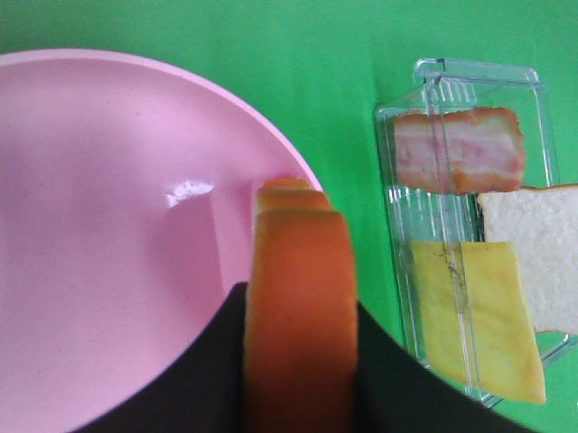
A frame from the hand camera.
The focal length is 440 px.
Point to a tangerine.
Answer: no tangerine visible
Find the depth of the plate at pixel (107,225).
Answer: 18.0 centimetres
